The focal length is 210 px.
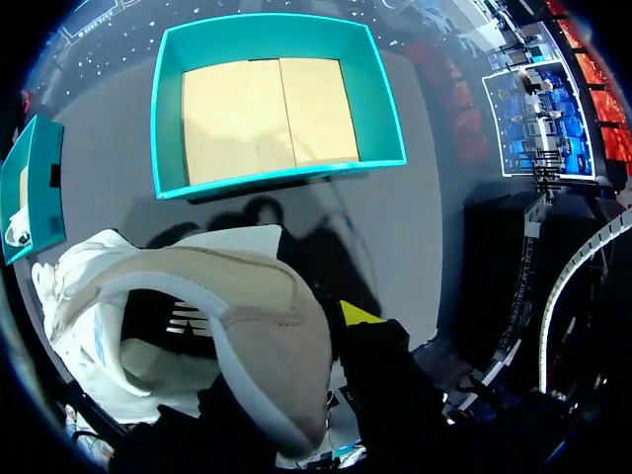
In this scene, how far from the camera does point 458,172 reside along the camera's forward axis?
154.4 centimetres

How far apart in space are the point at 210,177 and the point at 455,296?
2.290 m

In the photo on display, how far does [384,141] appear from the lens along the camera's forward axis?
0.339 metres

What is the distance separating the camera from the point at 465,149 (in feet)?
5.078

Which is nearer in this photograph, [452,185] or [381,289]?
[381,289]

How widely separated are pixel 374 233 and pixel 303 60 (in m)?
0.430

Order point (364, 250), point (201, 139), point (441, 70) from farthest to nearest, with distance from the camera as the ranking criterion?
point (441, 70) → point (364, 250) → point (201, 139)

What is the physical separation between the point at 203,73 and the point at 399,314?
0.769 metres

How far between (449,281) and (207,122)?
2108mm

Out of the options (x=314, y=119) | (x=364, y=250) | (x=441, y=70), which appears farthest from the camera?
(x=441, y=70)

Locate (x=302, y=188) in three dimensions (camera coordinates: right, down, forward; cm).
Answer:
(-3.5, -7.6, 40.1)

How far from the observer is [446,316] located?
175.0 cm

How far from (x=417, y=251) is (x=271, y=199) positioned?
401 mm

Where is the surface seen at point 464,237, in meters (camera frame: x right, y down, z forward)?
(1.374, 0.100, 1.662)

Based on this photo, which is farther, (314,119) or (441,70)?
(441,70)

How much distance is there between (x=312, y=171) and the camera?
262 mm

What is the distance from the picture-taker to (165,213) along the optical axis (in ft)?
1.033

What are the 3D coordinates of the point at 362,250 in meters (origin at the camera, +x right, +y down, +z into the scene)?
(0.095, 0.052, 0.464)

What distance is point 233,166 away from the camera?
1.125 ft

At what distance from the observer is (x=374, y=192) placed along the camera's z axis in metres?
0.458

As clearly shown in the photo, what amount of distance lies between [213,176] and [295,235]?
0.633ft

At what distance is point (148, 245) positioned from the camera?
306 millimetres
